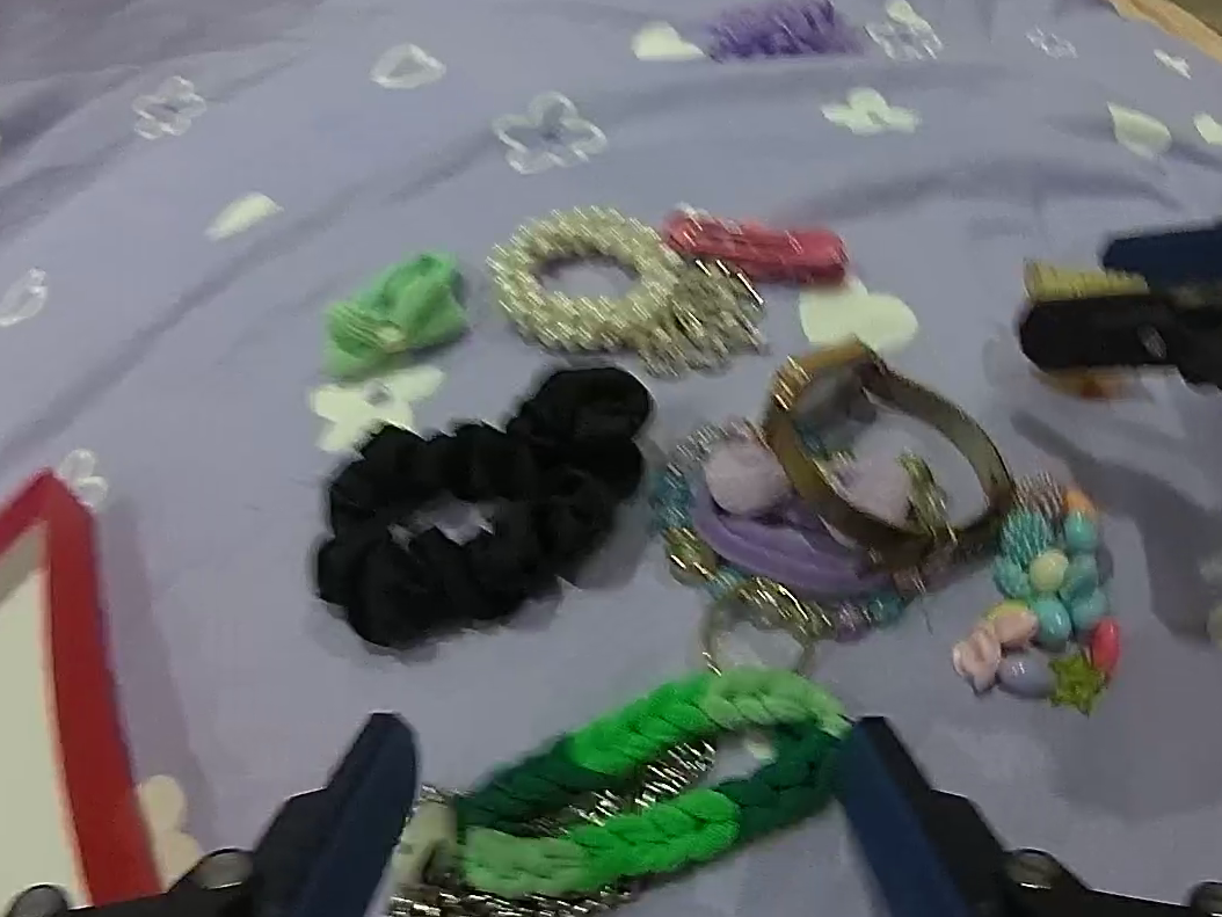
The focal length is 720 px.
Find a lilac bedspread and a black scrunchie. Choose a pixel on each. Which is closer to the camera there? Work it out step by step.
Lilac bedspread: pixel (71, 147), depth ≈ 27.7 cm
Black scrunchie: pixel (554, 477), depth ≈ 16.3 cm
Comparison: 16.3 < 27.7
Answer: black scrunchie
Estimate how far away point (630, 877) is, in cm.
12.2
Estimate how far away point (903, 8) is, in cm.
41.0
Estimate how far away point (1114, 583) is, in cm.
13.9
